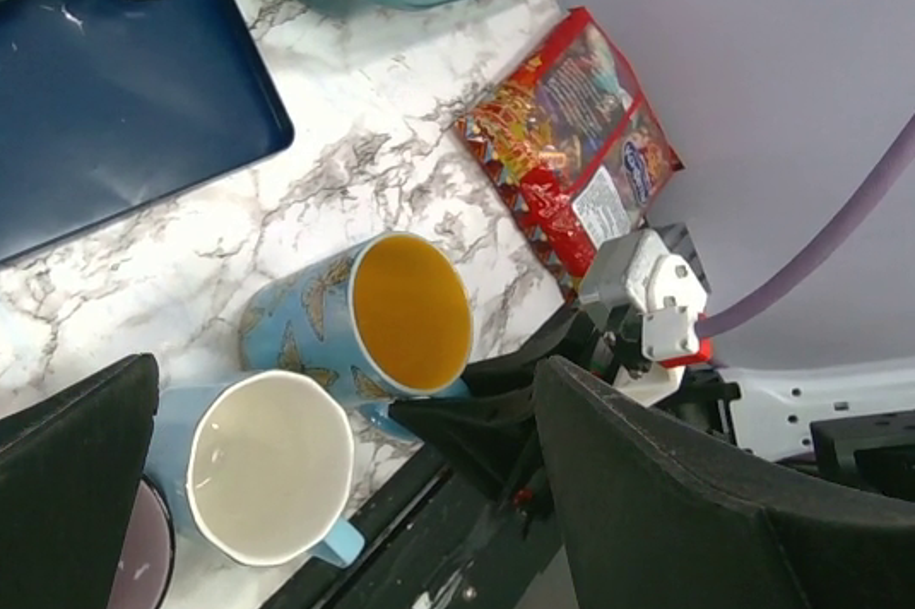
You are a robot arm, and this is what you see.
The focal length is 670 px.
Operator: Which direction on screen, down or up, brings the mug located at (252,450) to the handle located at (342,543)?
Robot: Down
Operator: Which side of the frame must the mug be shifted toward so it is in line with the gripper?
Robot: Right
